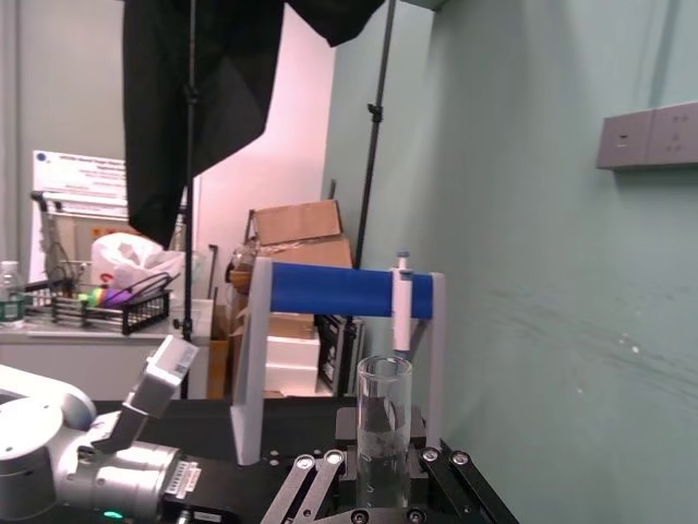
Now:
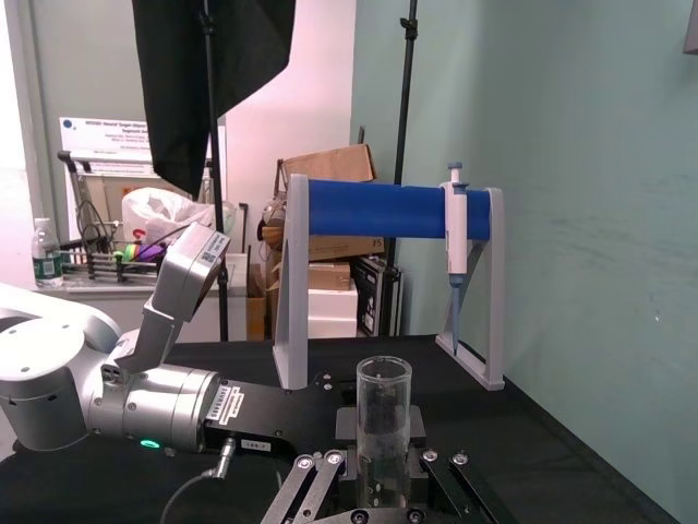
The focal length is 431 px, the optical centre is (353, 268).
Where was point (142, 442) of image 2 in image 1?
[105, 513]
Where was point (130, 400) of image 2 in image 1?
[99, 475]
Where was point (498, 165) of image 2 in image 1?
[453, 235]
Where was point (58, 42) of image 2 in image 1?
[41, 79]
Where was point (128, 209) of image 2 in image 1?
[97, 253]
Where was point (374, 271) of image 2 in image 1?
[337, 322]
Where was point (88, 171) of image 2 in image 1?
[60, 211]
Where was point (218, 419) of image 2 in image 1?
[176, 493]
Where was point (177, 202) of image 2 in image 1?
[147, 248]
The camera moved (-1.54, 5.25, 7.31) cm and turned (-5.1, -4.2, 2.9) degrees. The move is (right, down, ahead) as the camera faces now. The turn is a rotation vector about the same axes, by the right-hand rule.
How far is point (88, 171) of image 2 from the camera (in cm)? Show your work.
Match in image 1: (60, 211)
Lens distortion: small
Without the rotation = (60, 211) rotated by (5.1, 4.2, -2.9) degrees = (97, 189)
Parallax in y = 189 - 171 = 18 px
Pixels from centre = 189 - 268 = -79 px
Depth = (focal length * move down - pixels from centre * move ahead) / parallax = (431 * 5.25 - (-79) * 7.31) / 18 = (2262.75 - (-577.49)) / 18 = 2840.24 / 18 = 157.8 cm
